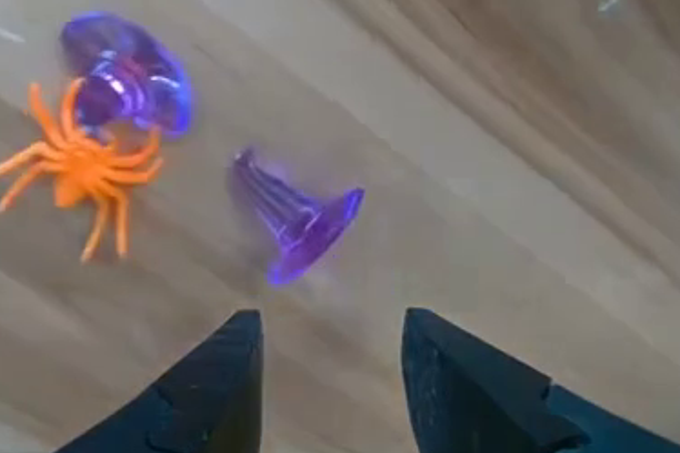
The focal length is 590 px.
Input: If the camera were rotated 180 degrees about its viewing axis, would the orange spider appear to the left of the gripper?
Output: No
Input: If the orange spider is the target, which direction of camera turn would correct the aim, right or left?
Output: Left
